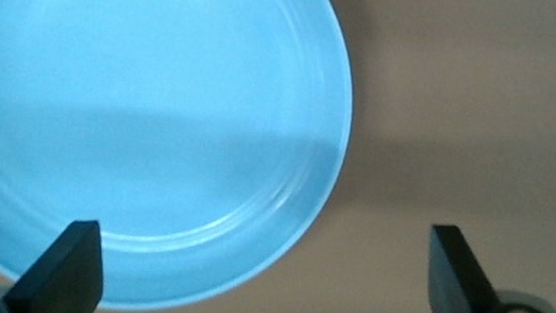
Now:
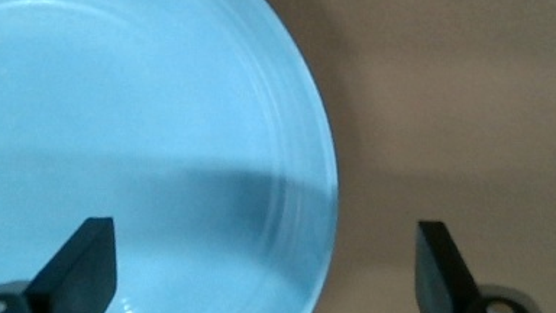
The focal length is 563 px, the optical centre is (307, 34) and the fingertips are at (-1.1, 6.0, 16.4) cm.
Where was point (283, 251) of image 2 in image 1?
[294, 186]
